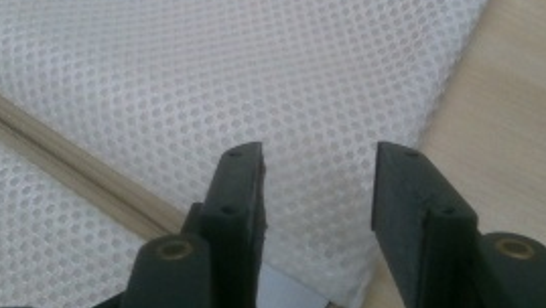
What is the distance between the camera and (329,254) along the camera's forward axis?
0.357ft

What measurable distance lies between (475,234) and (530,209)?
7.1 cm

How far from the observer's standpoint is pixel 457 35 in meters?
0.138

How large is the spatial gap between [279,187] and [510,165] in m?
0.070

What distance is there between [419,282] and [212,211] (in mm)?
36

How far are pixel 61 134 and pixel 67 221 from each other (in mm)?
41

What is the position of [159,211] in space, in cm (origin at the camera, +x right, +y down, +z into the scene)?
(-3.1, 1.6, 12.0)

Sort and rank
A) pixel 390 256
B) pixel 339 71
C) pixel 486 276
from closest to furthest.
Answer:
pixel 486 276 → pixel 390 256 → pixel 339 71

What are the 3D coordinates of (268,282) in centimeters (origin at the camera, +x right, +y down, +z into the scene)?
(-0.1, 3.5, 12.1)

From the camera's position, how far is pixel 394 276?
84 millimetres

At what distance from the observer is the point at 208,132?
5.00 inches

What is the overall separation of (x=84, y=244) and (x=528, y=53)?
143 mm

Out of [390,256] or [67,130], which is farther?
[67,130]

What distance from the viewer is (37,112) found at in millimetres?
151

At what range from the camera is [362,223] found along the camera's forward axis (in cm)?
10.8

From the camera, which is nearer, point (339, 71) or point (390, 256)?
point (390, 256)

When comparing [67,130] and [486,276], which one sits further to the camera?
[67,130]

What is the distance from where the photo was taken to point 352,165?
0.114 meters

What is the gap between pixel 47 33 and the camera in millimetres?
159

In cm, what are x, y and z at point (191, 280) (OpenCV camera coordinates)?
(-1.1, 1.8, 6.2)

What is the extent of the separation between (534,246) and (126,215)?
0.319ft

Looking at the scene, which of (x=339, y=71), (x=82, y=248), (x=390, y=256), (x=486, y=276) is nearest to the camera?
(x=486, y=276)

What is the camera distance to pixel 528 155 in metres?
0.130
